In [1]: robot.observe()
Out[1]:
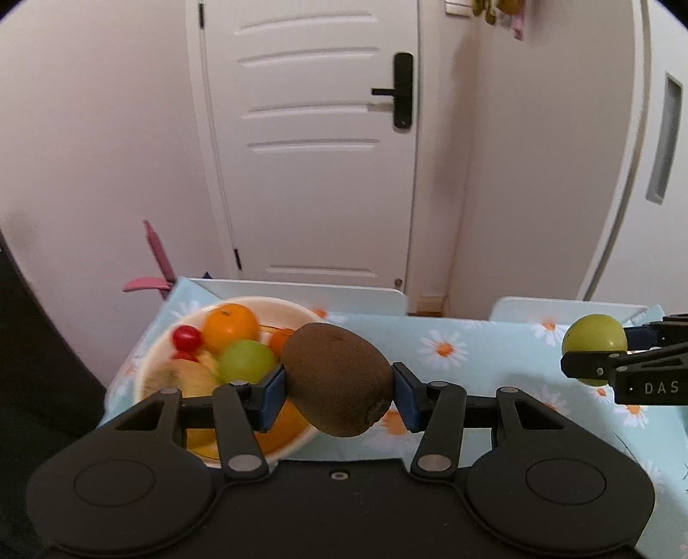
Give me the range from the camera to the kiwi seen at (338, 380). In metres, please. 0.126
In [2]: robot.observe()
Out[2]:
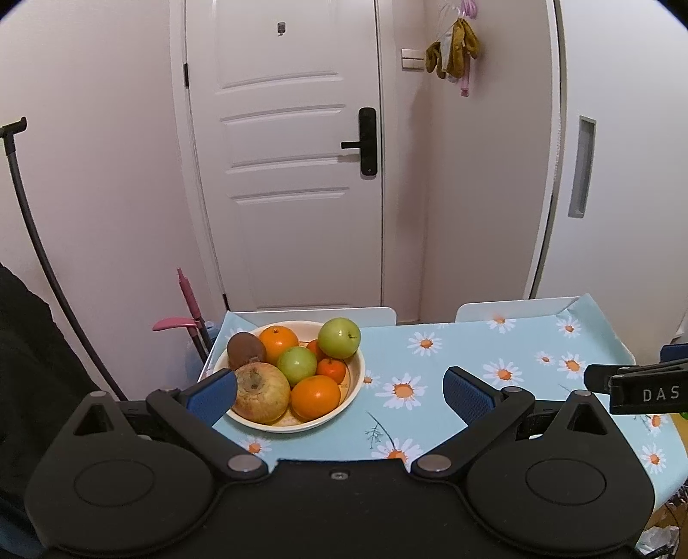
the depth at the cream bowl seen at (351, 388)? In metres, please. 0.398
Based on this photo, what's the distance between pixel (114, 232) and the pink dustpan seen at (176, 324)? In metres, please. 0.417
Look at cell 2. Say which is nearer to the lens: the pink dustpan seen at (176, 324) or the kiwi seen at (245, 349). kiwi
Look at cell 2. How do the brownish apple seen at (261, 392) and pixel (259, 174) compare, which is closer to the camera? brownish apple seen at (261, 392)
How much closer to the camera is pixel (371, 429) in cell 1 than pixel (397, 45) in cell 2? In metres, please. 0.661
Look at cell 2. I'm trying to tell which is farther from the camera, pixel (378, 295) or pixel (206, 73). pixel (378, 295)
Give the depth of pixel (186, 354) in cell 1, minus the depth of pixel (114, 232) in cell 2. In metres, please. -0.460
